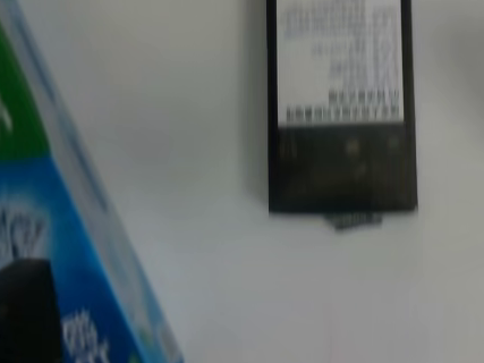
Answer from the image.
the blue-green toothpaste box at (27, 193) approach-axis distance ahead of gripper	176 mm
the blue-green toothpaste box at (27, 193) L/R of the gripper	left
